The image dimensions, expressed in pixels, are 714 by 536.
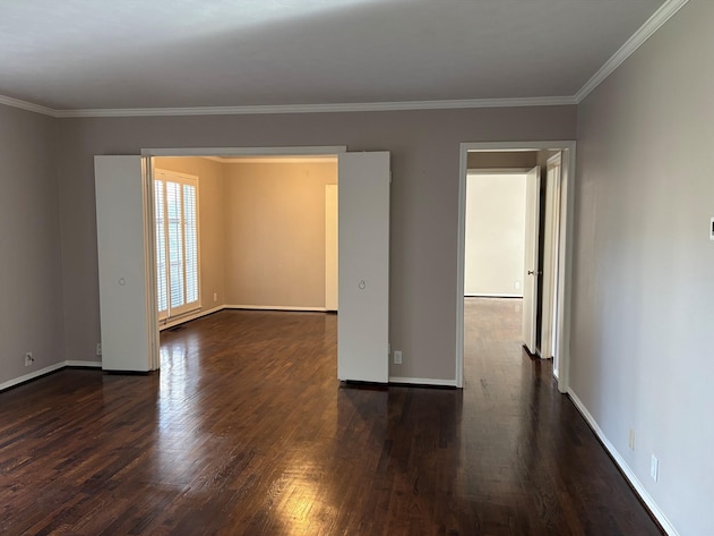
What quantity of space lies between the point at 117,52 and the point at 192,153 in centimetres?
172

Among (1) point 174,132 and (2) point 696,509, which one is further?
(1) point 174,132

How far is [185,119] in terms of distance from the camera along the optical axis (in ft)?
16.4

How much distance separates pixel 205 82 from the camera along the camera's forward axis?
400cm

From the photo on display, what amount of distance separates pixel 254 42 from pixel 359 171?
5.73 feet

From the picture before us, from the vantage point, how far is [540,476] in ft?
10.2

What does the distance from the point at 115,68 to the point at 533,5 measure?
2856mm

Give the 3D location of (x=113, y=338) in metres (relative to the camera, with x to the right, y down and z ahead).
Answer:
(-2.48, 0.72, 5.20)

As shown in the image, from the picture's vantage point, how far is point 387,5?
2.56 metres

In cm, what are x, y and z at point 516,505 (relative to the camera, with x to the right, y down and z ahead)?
(86, 129, 277)

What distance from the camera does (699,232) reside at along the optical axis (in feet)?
7.28

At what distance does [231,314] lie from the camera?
8.58 metres

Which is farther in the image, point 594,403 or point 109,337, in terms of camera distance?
point 109,337

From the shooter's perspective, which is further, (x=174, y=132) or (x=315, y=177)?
(x=315, y=177)

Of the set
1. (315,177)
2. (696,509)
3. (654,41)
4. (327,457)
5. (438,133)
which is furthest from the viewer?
(315,177)

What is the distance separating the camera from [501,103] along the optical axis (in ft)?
14.8

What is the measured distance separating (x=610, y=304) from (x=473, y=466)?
1.40m

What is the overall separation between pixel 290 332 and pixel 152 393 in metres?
2.74

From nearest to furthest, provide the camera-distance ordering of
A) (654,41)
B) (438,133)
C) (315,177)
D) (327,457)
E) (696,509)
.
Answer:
(696,509) < (654,41) < (327,457) < (438,133) < (315,177)

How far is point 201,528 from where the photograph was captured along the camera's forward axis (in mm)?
2550

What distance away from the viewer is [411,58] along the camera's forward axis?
3398 mm

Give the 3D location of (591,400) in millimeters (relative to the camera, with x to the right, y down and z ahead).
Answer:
(1756, 992, 3831)

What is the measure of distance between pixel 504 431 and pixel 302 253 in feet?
18.5
